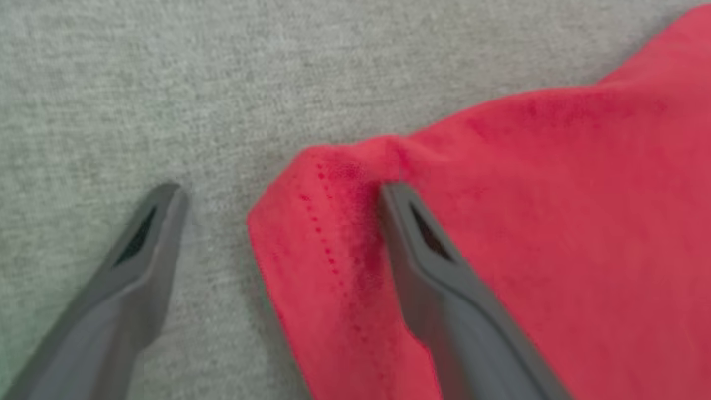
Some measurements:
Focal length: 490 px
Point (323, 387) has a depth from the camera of 9.4 centimeters.
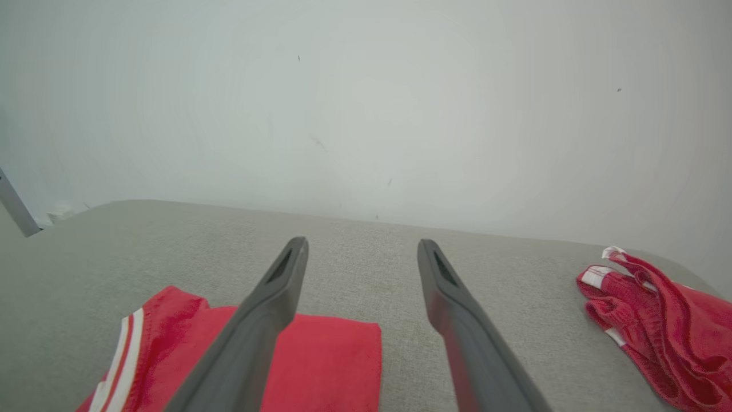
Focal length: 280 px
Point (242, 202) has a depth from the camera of 68.1 centimeters.
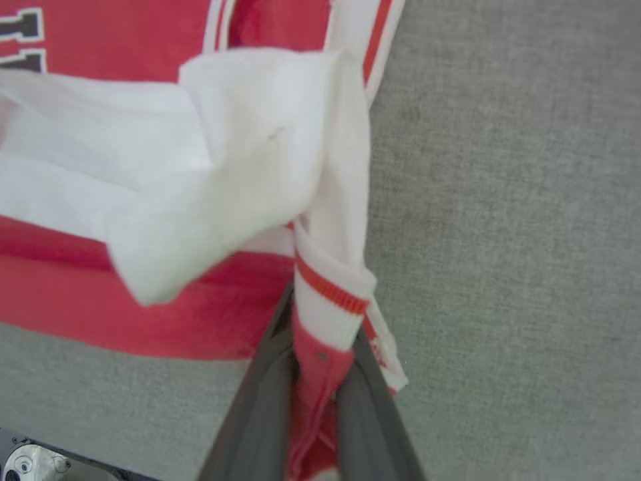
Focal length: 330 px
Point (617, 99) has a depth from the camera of 10.0 centimeters.
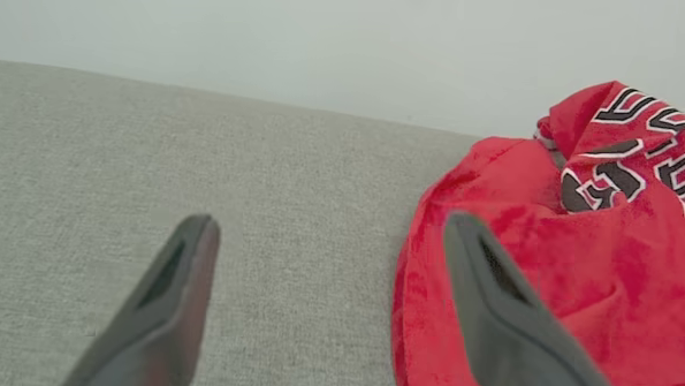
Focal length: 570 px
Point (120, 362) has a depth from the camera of 7.2 centimeters.
